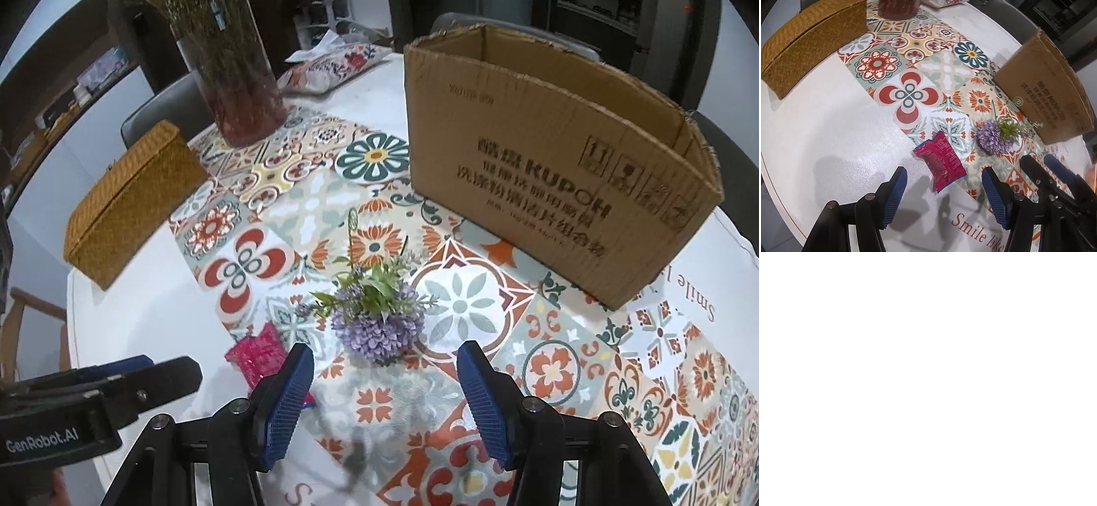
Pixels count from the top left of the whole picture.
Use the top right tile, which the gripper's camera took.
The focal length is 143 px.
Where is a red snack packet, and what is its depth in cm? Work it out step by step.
Pixel: (940, 160)
Opposite edges: (926, 140), (951, 183)
Size in pixels = √((951 - 926)² + (183 - 140)²) = 50 px
Actual size ≈ 6.9 cm
Distance from the camera = focal length × actual size / size in pixels = 143 × 6.9 / 50 = 19.7 cm
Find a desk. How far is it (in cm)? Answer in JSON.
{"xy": [830, 126], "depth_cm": 16.6}
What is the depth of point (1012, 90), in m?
0.280
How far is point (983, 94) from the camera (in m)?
0.278
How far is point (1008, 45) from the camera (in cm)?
39.8
